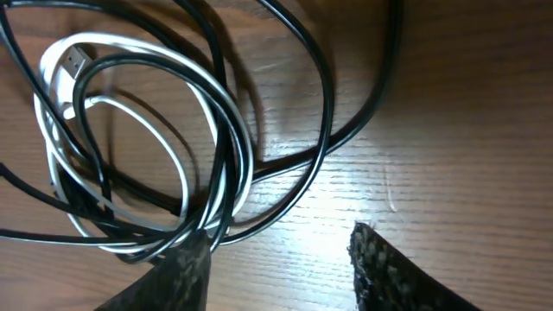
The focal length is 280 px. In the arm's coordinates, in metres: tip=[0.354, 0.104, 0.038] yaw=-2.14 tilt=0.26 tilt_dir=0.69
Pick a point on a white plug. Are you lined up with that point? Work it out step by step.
White plug: pixel (73, 59)
Where the gripper would land: (297, 194)
Gap right in the image ~ -0.115 m
Gap up in the image ~ 0.062 m
Image right, in the arm's axes = (cos(yaw), sin(yaw)) = (cos(-2.14), sin(-2.14)) = (-0.539, -0.842)
Image up, in the arm's axes = (-sin(yaw), cos(yaw)) = (0.842, -0.539)
Move = gap right * image right + gap up * image up = -0.115 * (-0.539, -0.842) + 0.062 * (0.842, -0.539) = (0.114, 0.063) m
Goal = tip + move = (0.354, 0.104) + (0.114, 0.063) = (0.468, 0.167) m
Length of the move = sqrt(0.114**2 + 0.063**2) = 0.130 m
Lined up (within 0.02 m)? 0.130 >= 0.02, so no
